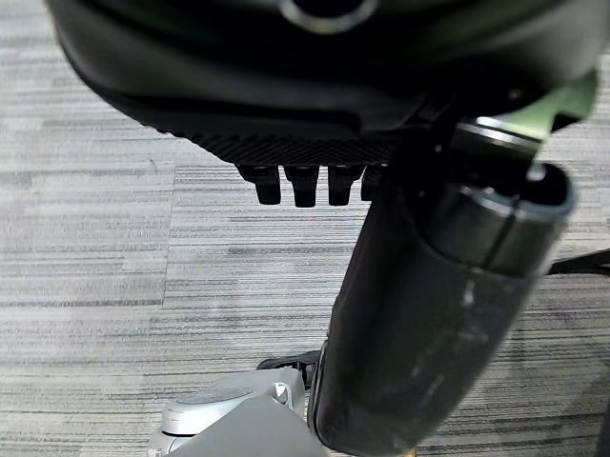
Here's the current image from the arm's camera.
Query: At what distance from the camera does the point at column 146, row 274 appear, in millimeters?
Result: 589 millimeters
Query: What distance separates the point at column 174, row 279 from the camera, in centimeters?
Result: 58.9 centimeters
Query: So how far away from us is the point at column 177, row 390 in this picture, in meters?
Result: 0.542 meters
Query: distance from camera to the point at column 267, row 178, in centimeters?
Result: 13.2 centimeters
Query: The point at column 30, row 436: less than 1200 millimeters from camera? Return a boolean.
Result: true
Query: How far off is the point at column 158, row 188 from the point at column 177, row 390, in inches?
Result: 16.4 inches
